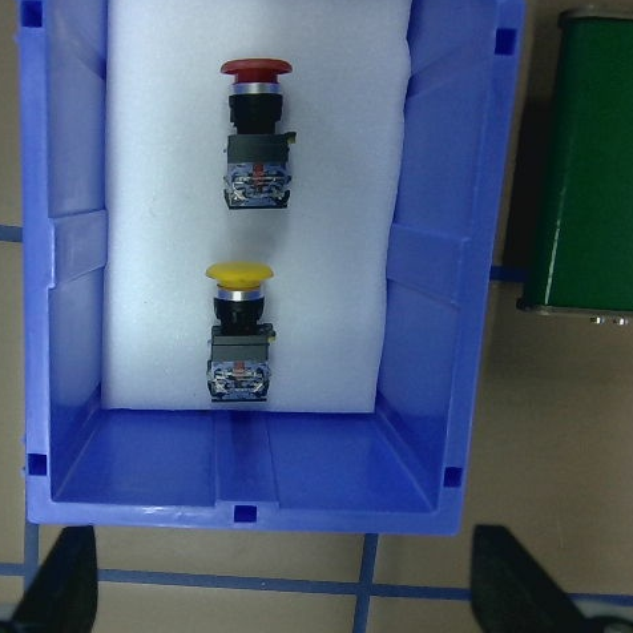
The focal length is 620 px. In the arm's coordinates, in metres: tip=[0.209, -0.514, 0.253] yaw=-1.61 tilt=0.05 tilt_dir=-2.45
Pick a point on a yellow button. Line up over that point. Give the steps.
Yellow button: pixel (241, 334)
Spot straight below the gripper: (255, 367)
Error right in the image: about -0.008 m
Error up in the image: about 0.019 m
Image right, in the arm's axes = (cos(yaw), sin(yaw)) = (cos(-1.61), sin(-1.61)) = (-0.039, -0.999)
Image up, in the arm's axes = (-sin(yaw), cos(yaw)) = (0.999, -0.039)
Move = error right * image right + error up * image up = -0.008 * (-0.039, -0.999) + 0.019 * (0.999, -0.039) = (0.019, 0.007) m
New position = tip + move = (0.209, -0.514) + (0.019, 0.007) = (0.228, -0.507) m
Distance to move = sqrt(0.019^2 + 0.007^2) = 0.02025 m
Lined up before the move (within 0.02 m)? 0.02025 >= 0.02, so no
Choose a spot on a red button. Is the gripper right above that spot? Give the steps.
Red button: pixel (254, 134)
Spot straight below the gripper: (255, 367)
Error right in the image: about 0.002 m
Error up in the image: about 0.127 m
Image right, in the arm's axes = (cos(yaw), sin(yaw)) = (cos(-1.61), sin(-1.61)) = (-0.039, -0.999)
Image up, in the arm's axes = (-sin(yaw), cos(yaw)) = (0.999, -0.039)
Move = error right * image right + error up * image up = 0.002 * (-0.039, -0.999) + 0.127 * (0.999, -0.039) = (0.127, -0.007) m
New position = tip + move = (0.209, -0.514) + (0.127, -0.007) = (0.336, -0.521) m
Distance to move = sqrt(0.127^2 + (-0.007)^2) = 0.127 m
Lined up (within 0.02 m)? 0.127 >= 0.02, so no
